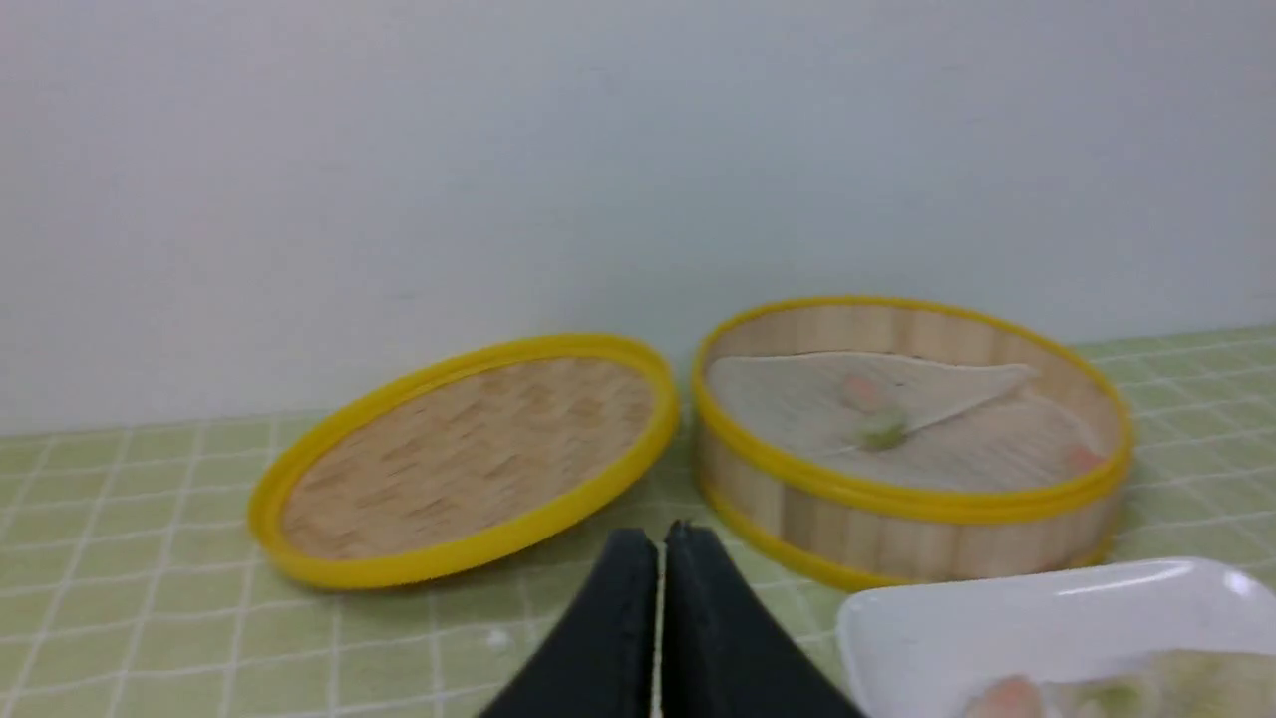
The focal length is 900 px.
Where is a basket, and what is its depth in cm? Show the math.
Position in the image: (861, 532)
Opposite edges: (696, 450), (1131, 429)
Apparent size = √((1131 - 696)² + (450 - 429)²) = 436 px
Real size ≈ 24.7 cm
Distance = focal length · real size / apparent size = 900 · 24.7 / 436 = 51.0 cm
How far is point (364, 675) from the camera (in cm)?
43.1
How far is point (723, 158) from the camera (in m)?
0.624
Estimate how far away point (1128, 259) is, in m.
0.736
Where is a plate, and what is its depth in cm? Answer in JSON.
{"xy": [1052, 626], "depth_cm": 45.3}
